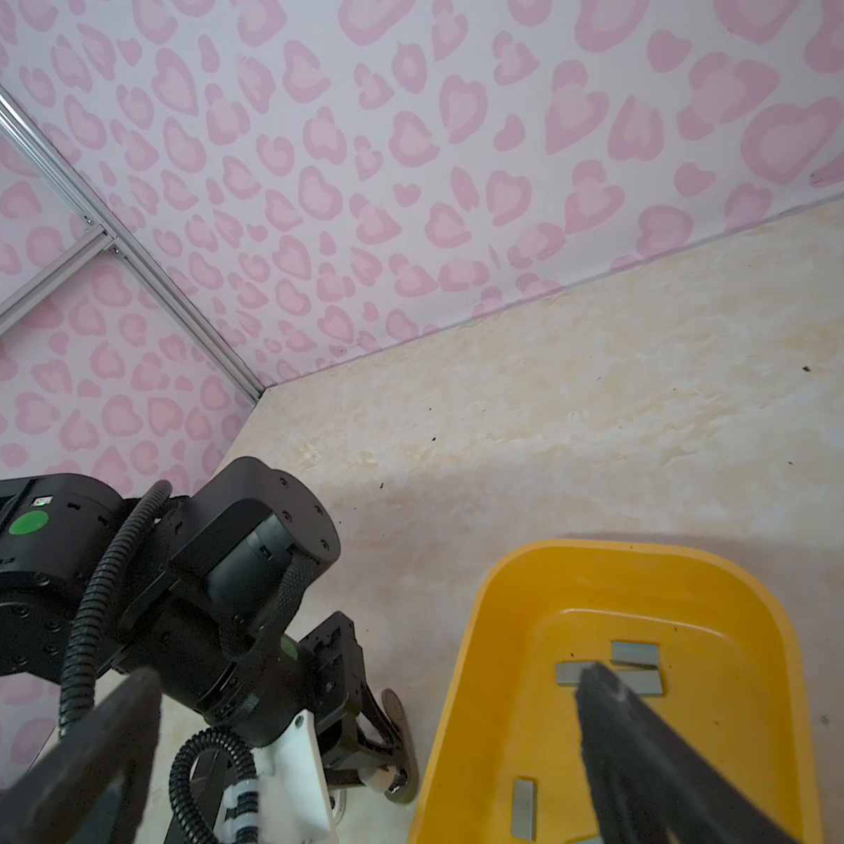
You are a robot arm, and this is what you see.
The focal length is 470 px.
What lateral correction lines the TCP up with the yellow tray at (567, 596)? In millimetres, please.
It's 149 millimetres right.

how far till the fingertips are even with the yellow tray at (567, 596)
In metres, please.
Something like 0.188 metres.

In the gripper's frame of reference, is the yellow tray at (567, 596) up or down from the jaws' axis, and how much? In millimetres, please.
You'd move 169 millimetres down.

